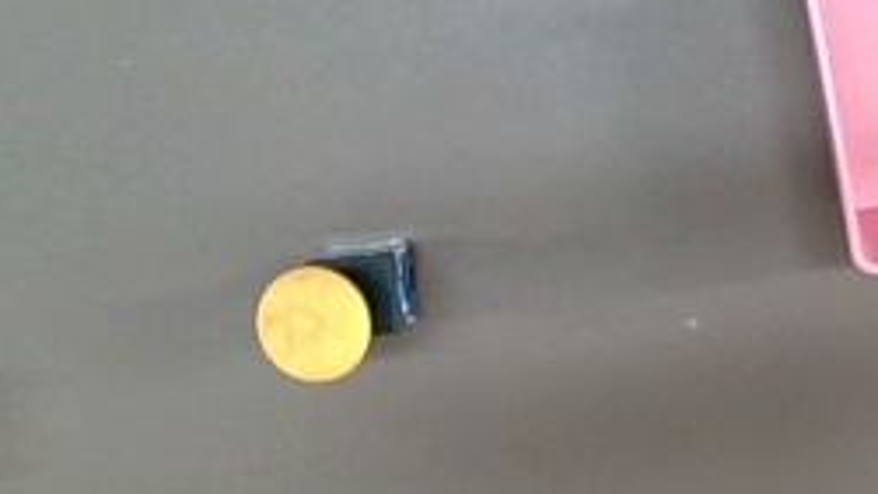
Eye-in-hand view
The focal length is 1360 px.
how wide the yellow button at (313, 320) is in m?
approx. 0.037 m

